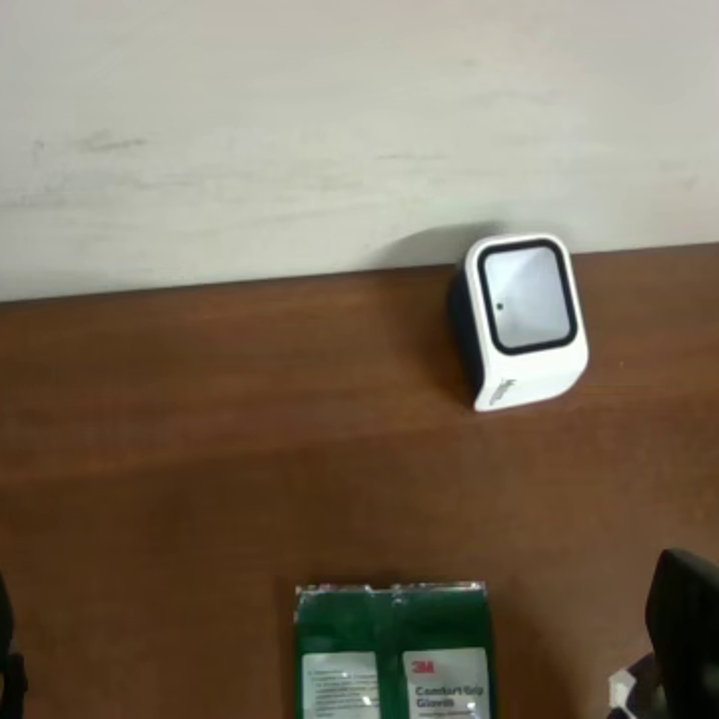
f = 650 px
Input: What about the green packet, within 54cm of the jaw tips?
Output: Yep
